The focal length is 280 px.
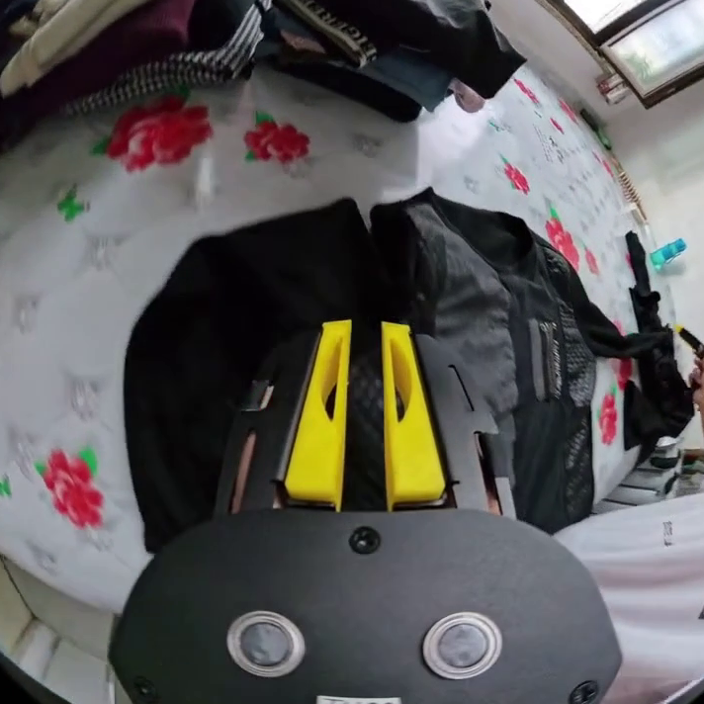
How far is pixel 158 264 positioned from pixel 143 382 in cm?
9.9

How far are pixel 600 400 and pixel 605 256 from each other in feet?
1.33

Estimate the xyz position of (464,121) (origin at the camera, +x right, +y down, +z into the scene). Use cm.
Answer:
(19.8, -41.1, 36.2)

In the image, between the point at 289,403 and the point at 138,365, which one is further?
the point at 138,365

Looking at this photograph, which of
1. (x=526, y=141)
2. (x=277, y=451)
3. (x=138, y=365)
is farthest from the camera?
(x=526, y=141)

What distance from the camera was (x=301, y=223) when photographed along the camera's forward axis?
0.24m

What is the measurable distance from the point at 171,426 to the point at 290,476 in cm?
17.8

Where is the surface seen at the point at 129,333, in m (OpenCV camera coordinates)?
(-0.184, -0.010, 0.187)

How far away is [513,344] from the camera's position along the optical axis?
299 mm

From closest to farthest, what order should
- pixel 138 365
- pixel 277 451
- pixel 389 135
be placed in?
pixel 277 451 < pixel 138 365 < pixel 389 135

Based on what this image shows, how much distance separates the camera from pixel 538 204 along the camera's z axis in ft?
1.32

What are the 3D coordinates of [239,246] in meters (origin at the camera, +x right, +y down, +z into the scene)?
(-0.102, -0.092, 0.227)

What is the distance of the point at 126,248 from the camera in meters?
0.19

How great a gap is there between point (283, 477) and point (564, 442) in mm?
428

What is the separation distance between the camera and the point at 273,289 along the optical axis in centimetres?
23.0

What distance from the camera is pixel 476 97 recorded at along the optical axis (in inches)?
8.65

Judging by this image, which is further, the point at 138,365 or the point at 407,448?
the point at 138,365

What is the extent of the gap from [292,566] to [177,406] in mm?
199

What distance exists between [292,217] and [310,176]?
61 mm

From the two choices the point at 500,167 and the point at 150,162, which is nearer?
the point at 150,162

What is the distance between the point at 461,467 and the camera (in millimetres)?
66

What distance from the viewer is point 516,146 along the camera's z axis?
1.362 feet

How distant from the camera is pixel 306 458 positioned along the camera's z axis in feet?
0.23
